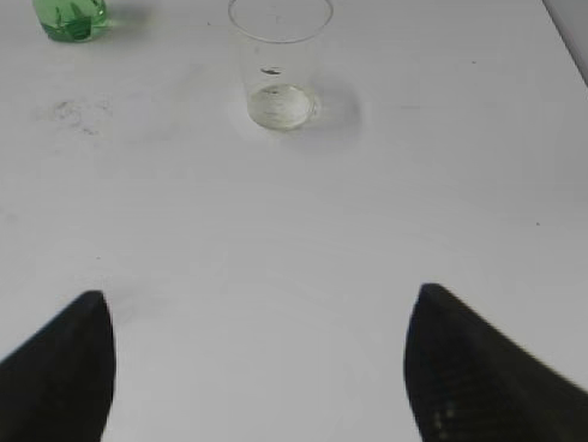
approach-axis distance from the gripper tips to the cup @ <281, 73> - 319mm
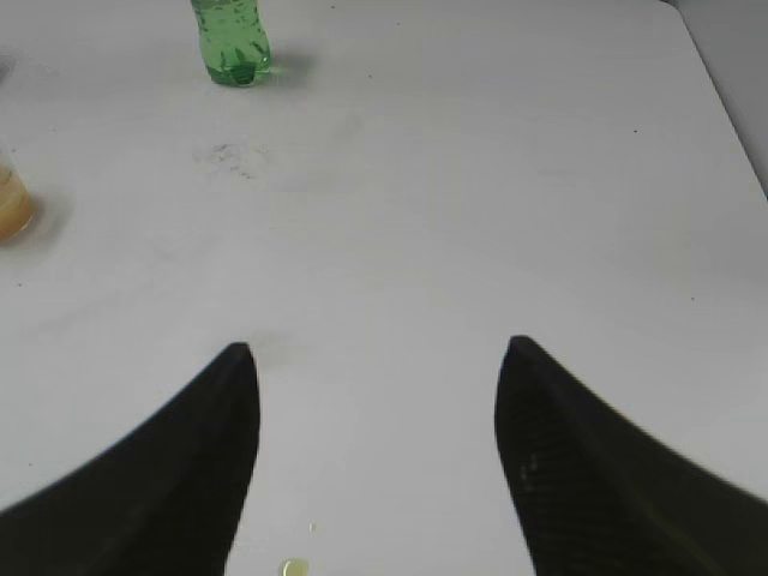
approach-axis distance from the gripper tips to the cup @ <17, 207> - 314mm
